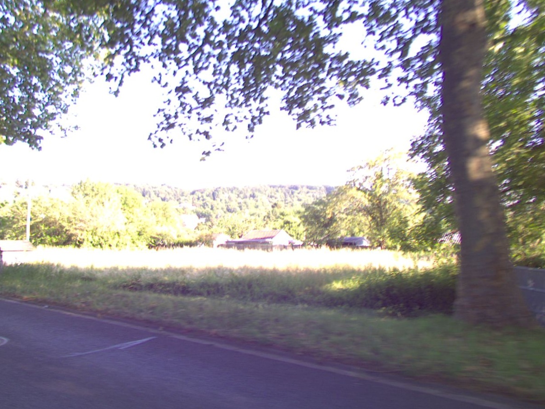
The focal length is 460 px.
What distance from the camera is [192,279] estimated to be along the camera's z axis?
19622 mm

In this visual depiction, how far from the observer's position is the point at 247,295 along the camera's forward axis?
17.6 metres

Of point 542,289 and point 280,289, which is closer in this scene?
point 542,289

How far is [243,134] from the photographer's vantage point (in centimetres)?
1262

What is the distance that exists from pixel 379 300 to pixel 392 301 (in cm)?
40

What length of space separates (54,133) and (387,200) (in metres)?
34.6

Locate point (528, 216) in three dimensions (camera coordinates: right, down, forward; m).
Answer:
(6.30, 0.32, 12.24)

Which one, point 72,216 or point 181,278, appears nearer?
point 181,278

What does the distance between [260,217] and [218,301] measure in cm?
5805

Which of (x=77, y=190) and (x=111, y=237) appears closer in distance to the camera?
(x=111, y=237)

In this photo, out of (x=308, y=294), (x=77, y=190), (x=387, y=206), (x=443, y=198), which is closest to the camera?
(x=443, y=198)

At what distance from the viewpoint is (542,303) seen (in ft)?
44.7

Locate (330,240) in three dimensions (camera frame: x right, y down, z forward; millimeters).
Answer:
(6174, 3843, 50569)

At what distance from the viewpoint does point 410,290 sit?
1556 cm

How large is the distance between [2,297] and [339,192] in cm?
4444

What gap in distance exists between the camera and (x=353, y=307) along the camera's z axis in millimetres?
15730

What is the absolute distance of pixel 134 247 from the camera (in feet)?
191

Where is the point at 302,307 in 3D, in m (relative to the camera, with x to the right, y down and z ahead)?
(0.99, 3.36, 15.56)

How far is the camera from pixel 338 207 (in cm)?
4701

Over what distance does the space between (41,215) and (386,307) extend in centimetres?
5056

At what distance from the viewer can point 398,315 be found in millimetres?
14928

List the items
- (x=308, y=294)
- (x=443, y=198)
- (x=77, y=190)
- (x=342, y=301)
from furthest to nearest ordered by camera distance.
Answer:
(x=77, y=190) > (x=308, y=294) > (x=342, y=301) > (x=443, y=198)

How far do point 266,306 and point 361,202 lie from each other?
39.0 metres
